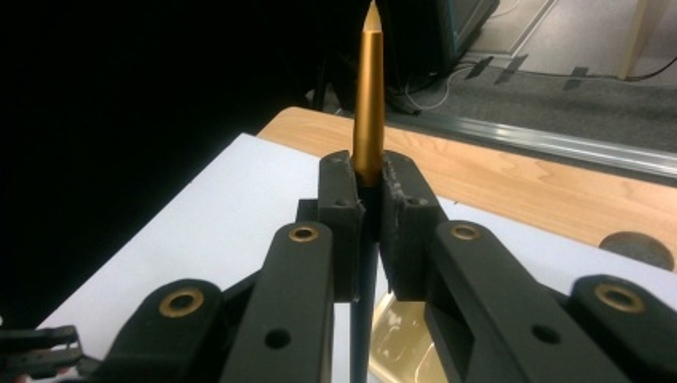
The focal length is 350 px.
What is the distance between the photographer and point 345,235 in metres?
0.082

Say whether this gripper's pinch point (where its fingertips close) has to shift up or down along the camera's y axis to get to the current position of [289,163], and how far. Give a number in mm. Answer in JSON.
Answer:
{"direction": "up", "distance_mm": 47}

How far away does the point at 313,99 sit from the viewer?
1.543m

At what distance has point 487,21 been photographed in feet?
6.023

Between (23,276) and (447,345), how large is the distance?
100.2cm

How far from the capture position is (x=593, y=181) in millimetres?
354

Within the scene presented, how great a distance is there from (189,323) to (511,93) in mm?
1626

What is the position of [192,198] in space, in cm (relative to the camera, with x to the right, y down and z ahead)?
(-22.3, 1.2, 53.2)

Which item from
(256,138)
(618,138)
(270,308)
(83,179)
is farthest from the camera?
(618,138)

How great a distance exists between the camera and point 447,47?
1.484 metres

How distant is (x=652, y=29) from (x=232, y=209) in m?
1.666

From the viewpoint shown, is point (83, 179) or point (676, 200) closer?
point (676, 200)

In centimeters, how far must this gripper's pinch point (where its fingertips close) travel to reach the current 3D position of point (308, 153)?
43.5

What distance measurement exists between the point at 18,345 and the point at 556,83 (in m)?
1.679

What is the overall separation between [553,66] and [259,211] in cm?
151.8

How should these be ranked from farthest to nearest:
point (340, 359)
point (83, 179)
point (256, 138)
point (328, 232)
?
point (83, 179), point (256, 138), point (340, 359), point (328, 232)

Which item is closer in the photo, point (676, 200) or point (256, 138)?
point (676, 200)

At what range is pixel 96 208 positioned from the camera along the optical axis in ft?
2.755

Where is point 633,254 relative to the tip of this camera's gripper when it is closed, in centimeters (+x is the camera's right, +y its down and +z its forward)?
(24.6, 4.8, 18.5)

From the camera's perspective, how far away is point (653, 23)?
126.5 centimetres

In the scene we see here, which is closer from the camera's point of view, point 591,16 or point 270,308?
point 270,308

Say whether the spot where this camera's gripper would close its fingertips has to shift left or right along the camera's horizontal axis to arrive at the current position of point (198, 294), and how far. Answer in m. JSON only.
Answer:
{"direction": "left", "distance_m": 0.033}

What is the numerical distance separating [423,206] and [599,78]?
164.2cm

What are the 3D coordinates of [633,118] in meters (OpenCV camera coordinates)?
(0.996, -0.244, 1.162)

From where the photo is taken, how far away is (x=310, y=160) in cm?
49.6

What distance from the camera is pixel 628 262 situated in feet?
0.907

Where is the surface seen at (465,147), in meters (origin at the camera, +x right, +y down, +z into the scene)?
(0.162, -0.055, 0.441)
